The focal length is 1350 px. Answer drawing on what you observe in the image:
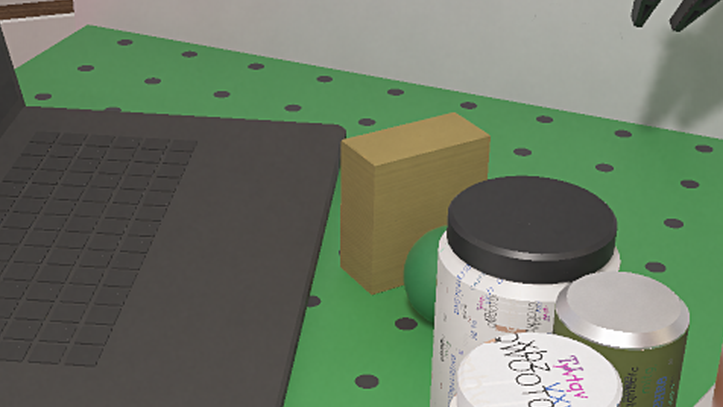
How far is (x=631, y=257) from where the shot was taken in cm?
82.0

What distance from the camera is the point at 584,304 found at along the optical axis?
1.726 feet

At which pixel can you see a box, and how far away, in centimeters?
(403,192), 75.5 centimeters

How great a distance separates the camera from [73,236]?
80.5 centimetres

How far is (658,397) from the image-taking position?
523mm

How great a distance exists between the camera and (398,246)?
77.1 centimetres

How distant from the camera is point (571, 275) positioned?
1.831 feet

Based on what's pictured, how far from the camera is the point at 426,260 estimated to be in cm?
72.3

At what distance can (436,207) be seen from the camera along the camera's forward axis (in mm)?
773
